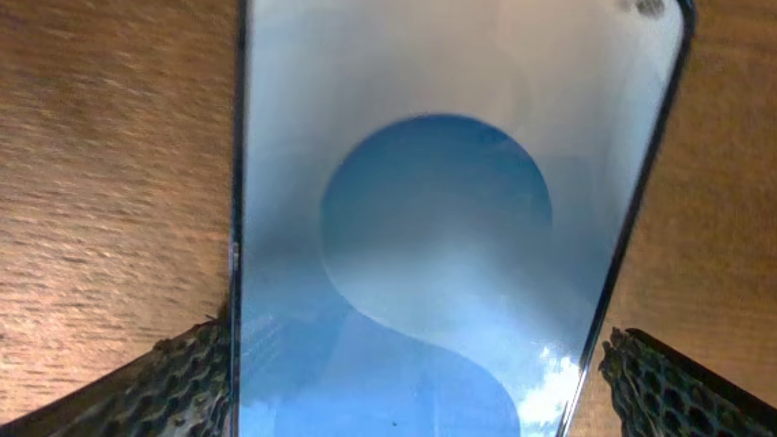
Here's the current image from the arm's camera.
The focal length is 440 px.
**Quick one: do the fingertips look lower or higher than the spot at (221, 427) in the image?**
higher

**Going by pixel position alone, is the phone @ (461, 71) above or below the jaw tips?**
above

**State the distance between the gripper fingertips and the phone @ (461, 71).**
5.8 cm

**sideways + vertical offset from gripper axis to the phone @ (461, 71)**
right 0.6 cm, up 5.7 cm

